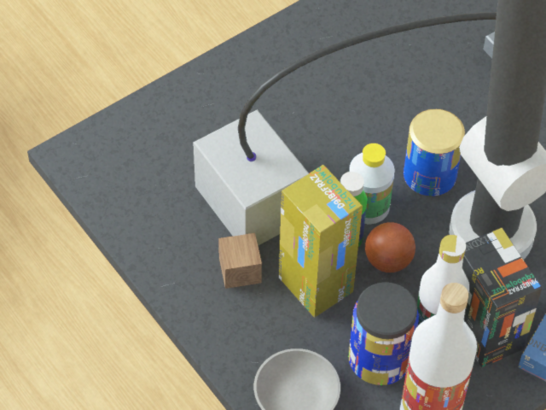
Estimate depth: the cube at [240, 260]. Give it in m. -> 2.09 metres
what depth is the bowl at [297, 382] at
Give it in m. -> 2.04 metres
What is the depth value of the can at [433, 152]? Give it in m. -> 2.12 metres
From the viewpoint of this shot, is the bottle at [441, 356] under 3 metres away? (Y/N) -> Y
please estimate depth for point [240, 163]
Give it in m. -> 2.11 metres
